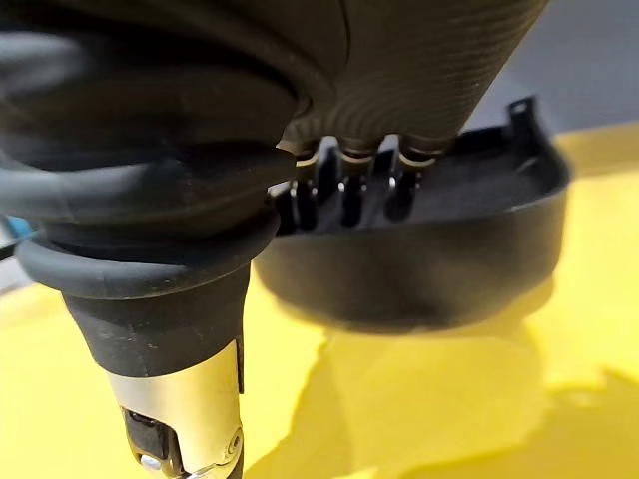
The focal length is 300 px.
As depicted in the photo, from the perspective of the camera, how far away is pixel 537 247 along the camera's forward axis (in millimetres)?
129

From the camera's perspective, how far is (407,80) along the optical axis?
0.246 ft

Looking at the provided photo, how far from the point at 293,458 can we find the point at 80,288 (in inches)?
3.33

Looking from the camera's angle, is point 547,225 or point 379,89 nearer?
point 379,89

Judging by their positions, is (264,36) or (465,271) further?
(465,271)

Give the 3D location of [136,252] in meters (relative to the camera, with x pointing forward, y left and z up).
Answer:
(0.048, 0.028, 0.000)

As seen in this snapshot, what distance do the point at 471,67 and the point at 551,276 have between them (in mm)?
110

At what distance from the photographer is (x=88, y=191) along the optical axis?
4.3cm

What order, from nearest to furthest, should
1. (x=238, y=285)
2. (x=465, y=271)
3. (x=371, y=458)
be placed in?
1. (x=238, y=285)
2. (x=371, y=458)
3. (x=465, y=271)

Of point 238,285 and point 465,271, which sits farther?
point 465,271

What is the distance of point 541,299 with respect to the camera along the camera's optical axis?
0.128m

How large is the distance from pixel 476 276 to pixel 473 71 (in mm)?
82

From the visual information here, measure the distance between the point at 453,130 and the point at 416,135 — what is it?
0.012 m

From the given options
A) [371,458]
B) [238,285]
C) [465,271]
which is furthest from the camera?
[465,271]

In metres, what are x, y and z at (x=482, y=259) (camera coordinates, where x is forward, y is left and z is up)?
(0.125, -0.069, -0.003)

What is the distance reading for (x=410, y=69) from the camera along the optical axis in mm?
71

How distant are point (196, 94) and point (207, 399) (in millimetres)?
63

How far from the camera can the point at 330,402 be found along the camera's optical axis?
0.365ft

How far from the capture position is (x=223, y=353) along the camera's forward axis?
69 mm

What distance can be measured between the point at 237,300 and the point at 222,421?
0.035m

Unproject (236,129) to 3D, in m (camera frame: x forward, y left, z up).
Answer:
(0.052, 0.013, 0.021)

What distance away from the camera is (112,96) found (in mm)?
39

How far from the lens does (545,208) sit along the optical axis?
0.126m
